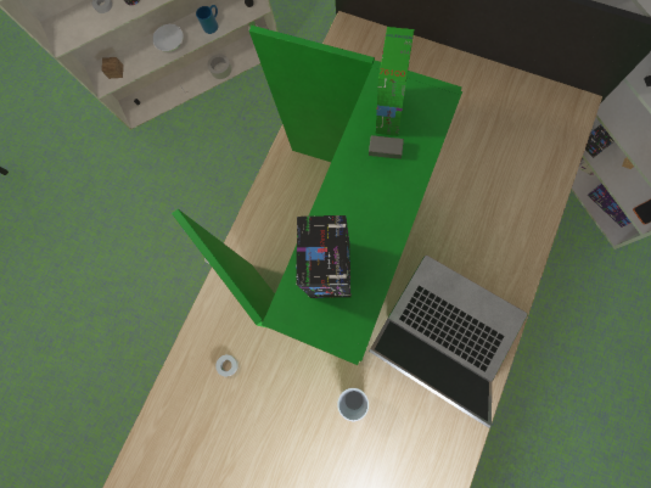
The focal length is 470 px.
Operator: Which is the far one, the cup at (353,404) or the box at (324,256)?
Robot: cup
Operator: Quick check: how far is the box at (324,256) from the spot at (472,362) in m?
Robot: 0.82
Operator: How far away from the viewer does the spot at (517,365) sit in m?
Robot: 1.91
Operator: Length of the straight line joining the cup at (353,404) and the laptop at (449,336) in m?
Robot: 0.32
